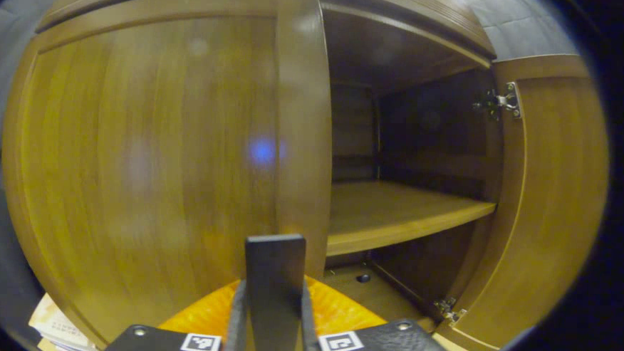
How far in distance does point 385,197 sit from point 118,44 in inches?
15.41

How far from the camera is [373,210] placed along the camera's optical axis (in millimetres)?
276

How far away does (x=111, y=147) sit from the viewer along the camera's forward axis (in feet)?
0.325

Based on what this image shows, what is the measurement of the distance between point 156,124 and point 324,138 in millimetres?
108

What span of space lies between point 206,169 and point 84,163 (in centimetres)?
9.0

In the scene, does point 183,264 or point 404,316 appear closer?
point 183,264

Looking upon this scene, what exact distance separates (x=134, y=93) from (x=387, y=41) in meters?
0.277

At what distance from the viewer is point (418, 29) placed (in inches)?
7.43

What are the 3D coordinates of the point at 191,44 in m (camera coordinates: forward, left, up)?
(0.112, 0.076, 0.101)

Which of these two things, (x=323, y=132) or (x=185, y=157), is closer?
(x=185, y=157)

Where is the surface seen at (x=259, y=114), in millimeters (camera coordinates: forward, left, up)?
(133, 32, 43)

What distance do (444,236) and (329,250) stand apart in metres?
0.313

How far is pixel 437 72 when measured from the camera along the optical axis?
311mm

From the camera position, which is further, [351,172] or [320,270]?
[351,172]

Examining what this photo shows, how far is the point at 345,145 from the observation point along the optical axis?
0.570m

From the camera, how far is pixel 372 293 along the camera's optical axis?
0.480 m

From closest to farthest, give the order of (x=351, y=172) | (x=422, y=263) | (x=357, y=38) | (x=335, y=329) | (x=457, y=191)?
1. (x=335, y=329)
2. (x=357, y=38)
3. (x=457, y=191)
4. (x=422, y=263)
5. (x=351, y=172)

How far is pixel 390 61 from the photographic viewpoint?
0.301m

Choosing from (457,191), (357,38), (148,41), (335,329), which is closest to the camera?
(335,329)

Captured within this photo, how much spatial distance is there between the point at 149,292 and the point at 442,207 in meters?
0.342

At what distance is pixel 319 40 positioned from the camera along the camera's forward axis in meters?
0.138

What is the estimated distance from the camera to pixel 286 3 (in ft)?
0.417

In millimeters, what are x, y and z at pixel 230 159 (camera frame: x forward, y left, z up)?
(131, 49, 11)
